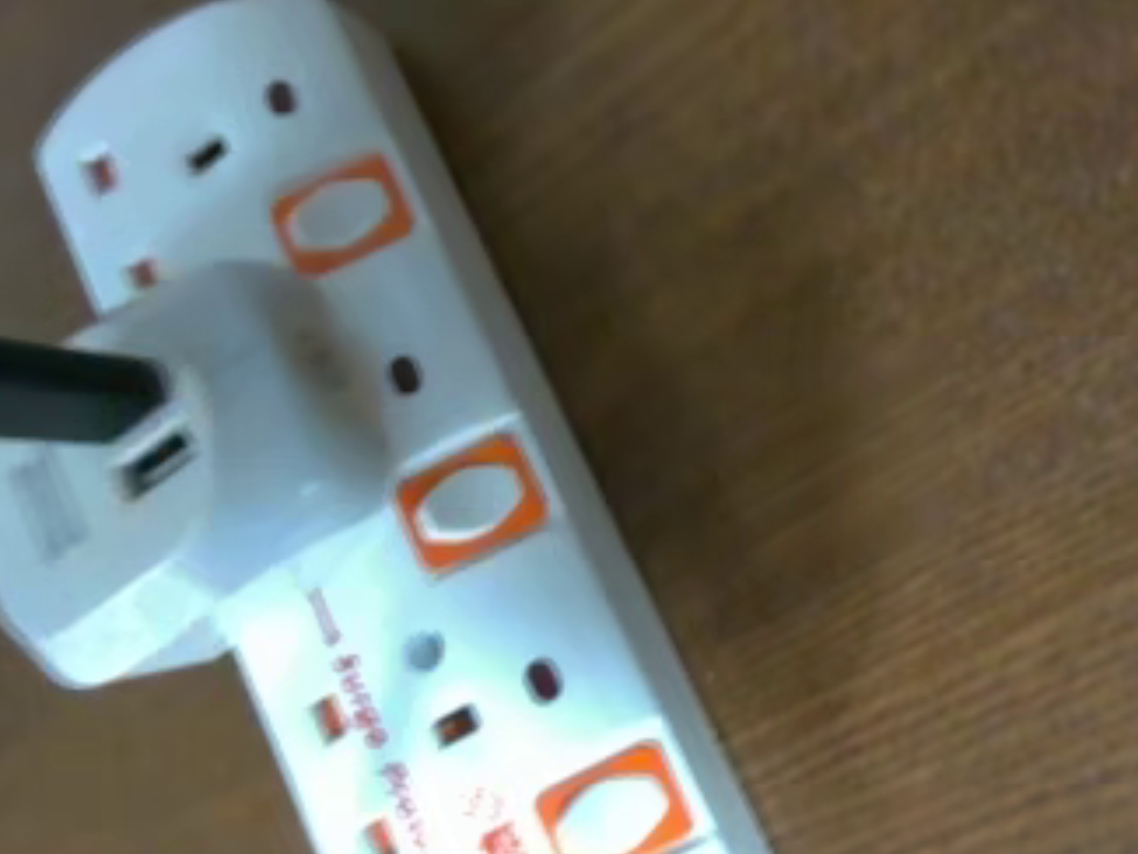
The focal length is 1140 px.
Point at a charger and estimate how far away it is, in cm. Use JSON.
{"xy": [124, 533], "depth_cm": 16.4}
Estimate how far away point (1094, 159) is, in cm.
17.5
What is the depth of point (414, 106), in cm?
20.9
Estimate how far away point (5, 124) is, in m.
0.254
